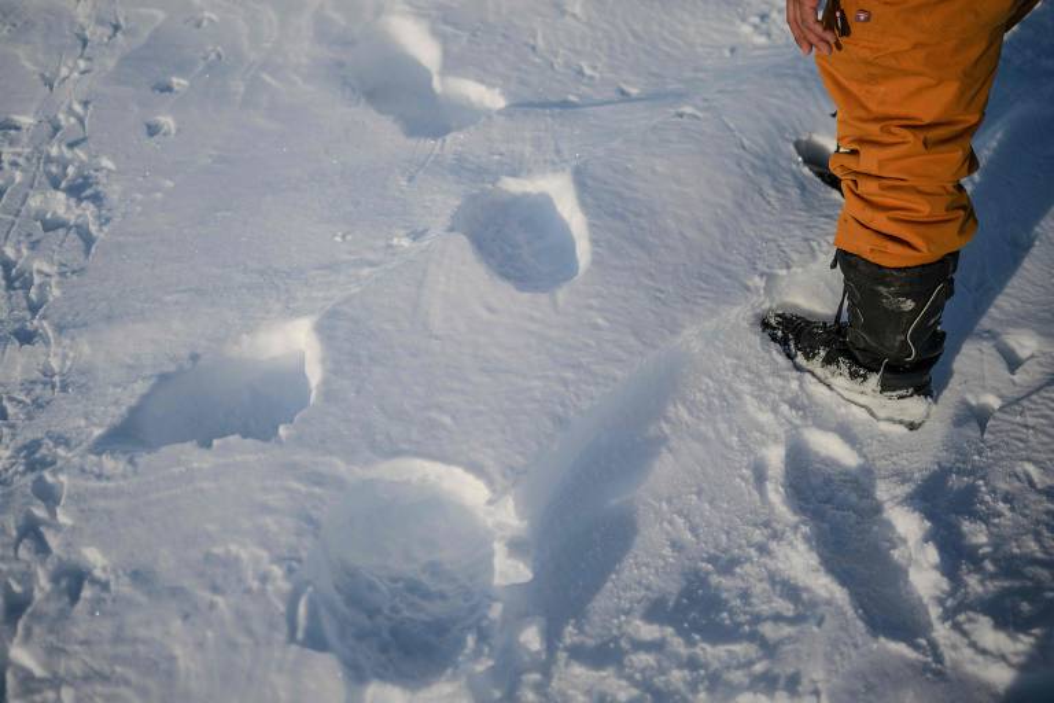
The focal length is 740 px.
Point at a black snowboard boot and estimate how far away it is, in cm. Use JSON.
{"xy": [874, 328], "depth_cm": 119.1}
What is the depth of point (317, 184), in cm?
160.1
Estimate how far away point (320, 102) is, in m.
1.738
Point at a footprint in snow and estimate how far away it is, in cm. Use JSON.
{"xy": [854, 536], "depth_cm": 116.9}
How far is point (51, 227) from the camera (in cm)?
159.0
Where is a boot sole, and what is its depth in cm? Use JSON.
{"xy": [872, 397], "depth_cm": 125.0}
